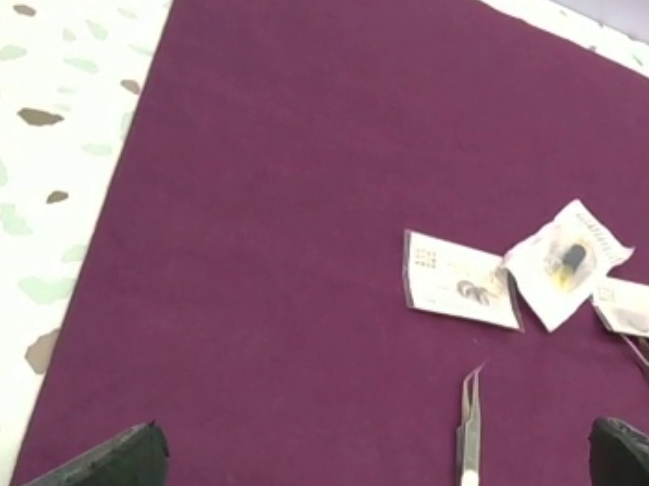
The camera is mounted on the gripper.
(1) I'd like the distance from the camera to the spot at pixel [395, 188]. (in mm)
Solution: 418 millimetres or so.
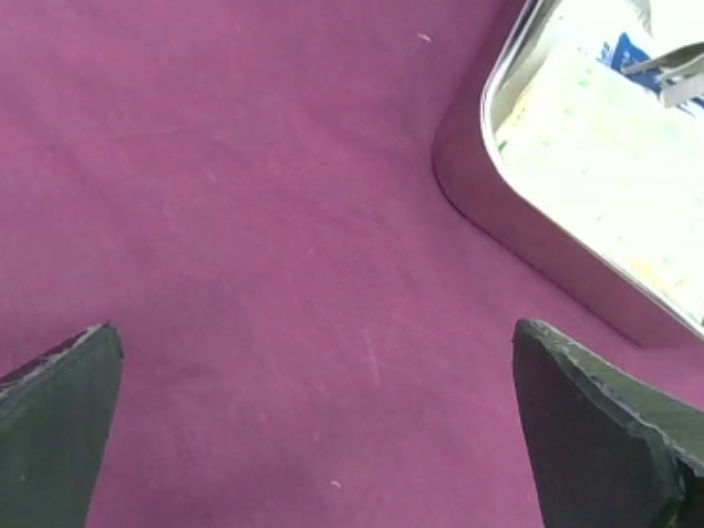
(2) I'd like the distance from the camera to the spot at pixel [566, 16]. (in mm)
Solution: 314 millimetres or so.
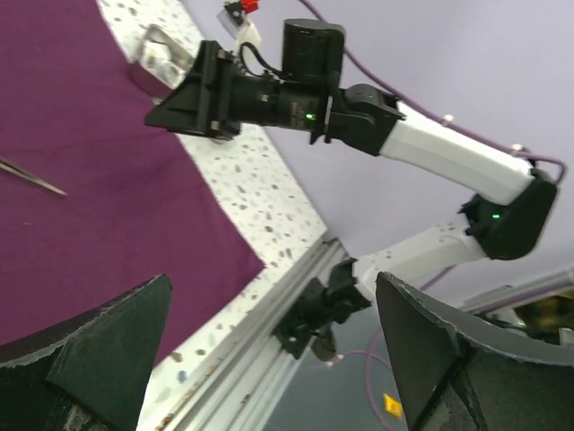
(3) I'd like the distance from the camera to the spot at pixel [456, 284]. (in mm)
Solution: 813 millimetres or so.
